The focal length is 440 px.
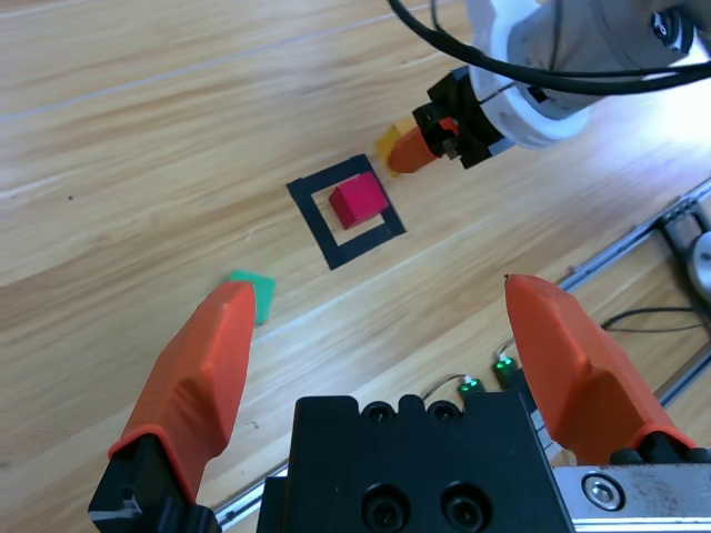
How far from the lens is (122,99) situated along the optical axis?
42.8cm

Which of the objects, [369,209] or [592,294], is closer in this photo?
[369,209]

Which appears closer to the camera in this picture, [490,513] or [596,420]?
[490,513]

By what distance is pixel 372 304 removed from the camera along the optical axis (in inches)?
18.26

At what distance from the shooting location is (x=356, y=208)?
0.439m

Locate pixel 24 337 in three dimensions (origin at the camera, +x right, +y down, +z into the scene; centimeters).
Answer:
(-27.6, 5.6, 36.2)

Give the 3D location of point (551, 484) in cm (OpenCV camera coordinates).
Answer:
(2.9, 3.2, 6.4)

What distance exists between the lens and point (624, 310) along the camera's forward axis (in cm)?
57.0

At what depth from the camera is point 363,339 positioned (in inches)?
17.84

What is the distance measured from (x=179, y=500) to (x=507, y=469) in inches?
2.40

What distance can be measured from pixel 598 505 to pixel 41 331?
0.427 meters

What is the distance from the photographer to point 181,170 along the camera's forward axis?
0.431m

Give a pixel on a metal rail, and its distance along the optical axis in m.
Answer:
(613,254), 0.575 m

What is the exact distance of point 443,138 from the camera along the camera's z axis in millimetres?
334

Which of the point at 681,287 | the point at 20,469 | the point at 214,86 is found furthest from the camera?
the point at 681,287

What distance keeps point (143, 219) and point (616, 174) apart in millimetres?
615

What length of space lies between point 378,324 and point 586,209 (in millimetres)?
344

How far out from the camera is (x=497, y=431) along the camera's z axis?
7.3 centimetres
